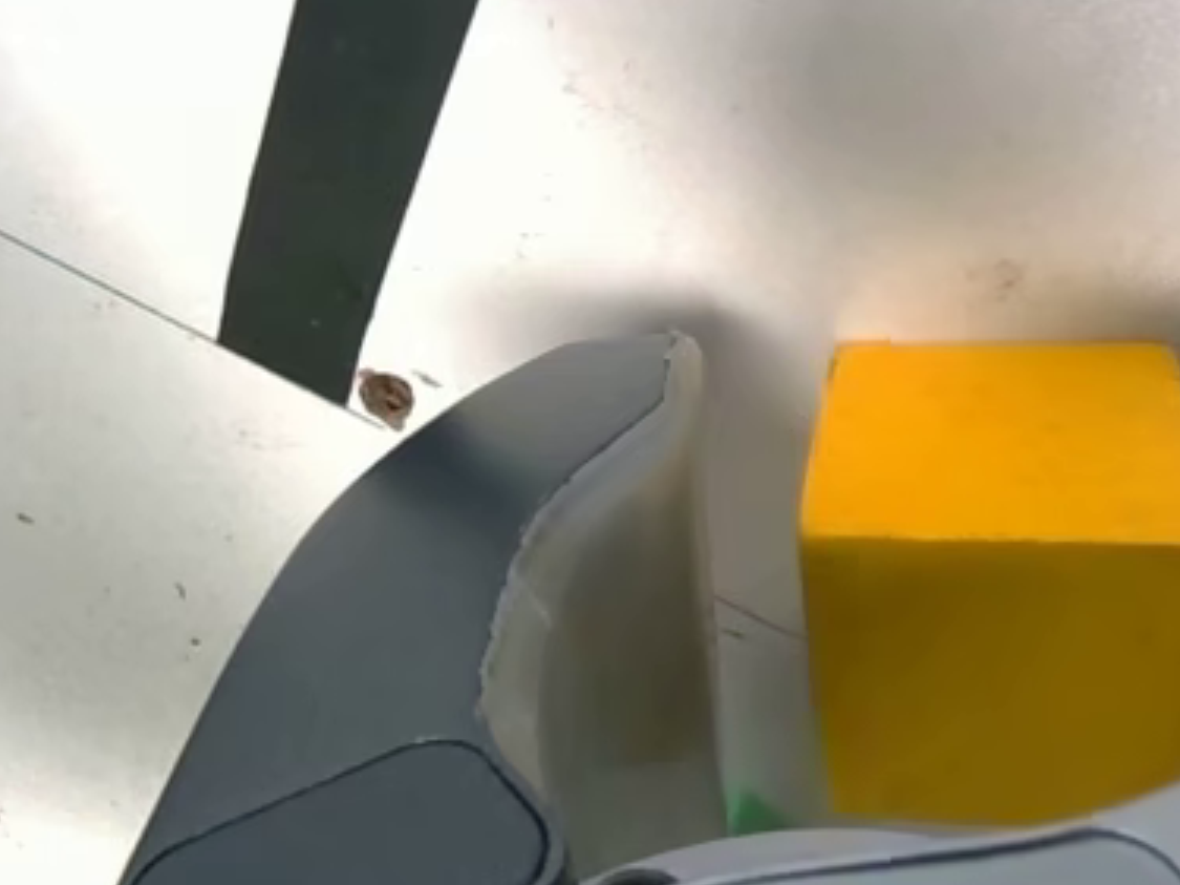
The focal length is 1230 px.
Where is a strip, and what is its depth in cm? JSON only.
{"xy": [391, 17], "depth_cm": 14.1}
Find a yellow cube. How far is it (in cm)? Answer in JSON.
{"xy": [1008, 571], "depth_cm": 11.6}
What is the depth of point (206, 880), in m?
0.07
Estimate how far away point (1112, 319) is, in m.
0.14
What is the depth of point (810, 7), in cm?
13.1
